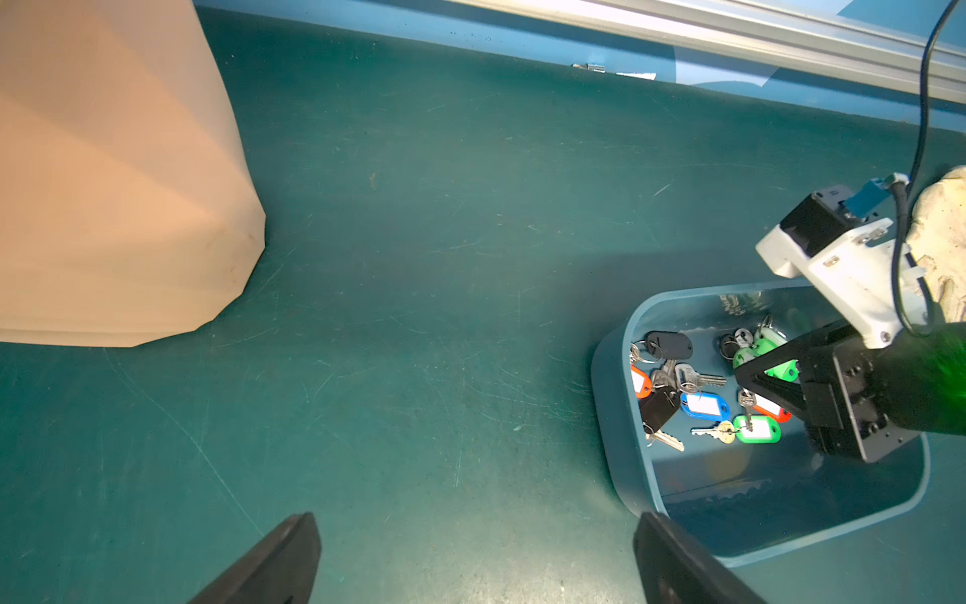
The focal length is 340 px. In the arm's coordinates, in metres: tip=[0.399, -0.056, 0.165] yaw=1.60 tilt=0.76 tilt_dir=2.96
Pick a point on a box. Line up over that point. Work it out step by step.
Box: pixel (616, 419)
Where the gripper would land: (434, 455)
Gap right in the picture ≈ 0.122 m
Gap up in the picture ≈ 0.022 m
Picture right, in the arm's axes = (cos(yaw), sin(yaw)) = (cos(1.60), sin(1.60)) = (-0.029, 1.000)
Picture up, in the arm's axes = (-sin(yaw), cos(yaw)) = (-1.000, -0.029)
Move = gap right * picture right + gap up * picture up = 0.122 * (-0.029, 1.000) + 0.022 * (-1.000, -0.029) = (-0.026, 0.121) m
Target = tip + move = (0.399, -0.056) + (-0.026, 0.121) = (0.373, 0.065) m
Length of the move = sqrt((-0.026)^2 + 0.121^2) = 0.124 m
Lined up to begin with (within 0.02 m)? 0.124 >= 0.02, so no
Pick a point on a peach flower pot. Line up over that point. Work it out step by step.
Peach flower pot: pixel (115, 183)
Where the gripper would land: (434, 455)
Gap right in the picture ≈ -0.120 m
Gap up in the picture ≈ 0.094 m
Picture right, in the arm's axes = (cos(yaw), sin(yaw)) = (cos(1.60), sin(1.60)) = (-0.029, 1.000)
Picture up, in the arm's axes = (-sin(yaw), cos(yaw)) = (-1.000, -0.029)
Move = gap right * picture right + gap up * picture up = -0.120 * (-0.029, 1.000) + 0.094 * (-1.000, -0.029) = (-0.091, -0.123) m
Target = tip + move = (0.399, -0.056) + (-0.091, -0.123) = (0.308, -0.179) m
Length of the move = sqrt((-0.091)^2 + (-0.123)^2) = 0.153 m
Lined up to begin with (within 0.02 m)? 0.153 >= 0.02, so no
